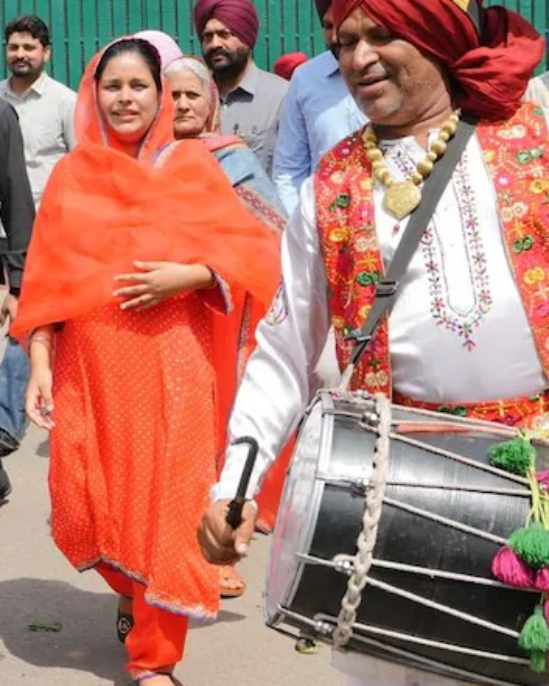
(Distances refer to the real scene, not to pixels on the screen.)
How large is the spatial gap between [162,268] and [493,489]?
7.49 feet

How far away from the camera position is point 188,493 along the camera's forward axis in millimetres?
4943

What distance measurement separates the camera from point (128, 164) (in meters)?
5.04

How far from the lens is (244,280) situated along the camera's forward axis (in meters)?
5.01

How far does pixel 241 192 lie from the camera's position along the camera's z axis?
576cm

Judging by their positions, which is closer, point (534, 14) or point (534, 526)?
point (534, 526)

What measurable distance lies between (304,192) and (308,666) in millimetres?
2344

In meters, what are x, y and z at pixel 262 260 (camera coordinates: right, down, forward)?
(-0.04, -0.25, 5.08)

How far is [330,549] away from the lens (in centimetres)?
274

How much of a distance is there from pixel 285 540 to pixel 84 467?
2.26 meters

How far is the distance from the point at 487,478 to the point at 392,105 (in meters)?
0.76

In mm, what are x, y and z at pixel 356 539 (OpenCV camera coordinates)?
(135, 323, 2747)

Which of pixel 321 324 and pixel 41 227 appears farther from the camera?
pixel 41 227

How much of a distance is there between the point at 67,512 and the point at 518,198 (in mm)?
2418

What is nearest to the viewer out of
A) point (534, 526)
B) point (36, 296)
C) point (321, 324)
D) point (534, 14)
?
point (534, 526)

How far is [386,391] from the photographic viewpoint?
3.11 m

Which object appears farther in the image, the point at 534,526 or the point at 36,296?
the point at 36,296

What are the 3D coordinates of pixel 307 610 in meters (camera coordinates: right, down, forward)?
(0.05, 0.45, 2.79)

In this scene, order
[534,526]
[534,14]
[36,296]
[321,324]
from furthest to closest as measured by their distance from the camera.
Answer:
[534,14]
[36,296]
[321,324]
[534,526]

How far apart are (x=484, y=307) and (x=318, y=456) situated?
0.49 metres

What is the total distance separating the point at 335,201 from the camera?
316 centimetres

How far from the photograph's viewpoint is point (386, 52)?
10.1 feet

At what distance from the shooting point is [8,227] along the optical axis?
684 centimetres
